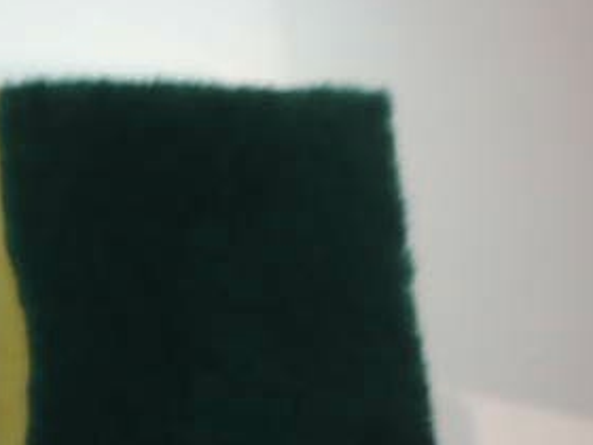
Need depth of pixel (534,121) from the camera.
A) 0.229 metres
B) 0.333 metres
A) 0.229 metres
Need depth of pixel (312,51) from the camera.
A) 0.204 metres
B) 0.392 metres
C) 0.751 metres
A) 0.204 metres
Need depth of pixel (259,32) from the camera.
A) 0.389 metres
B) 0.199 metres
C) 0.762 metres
B) 0.199 metres
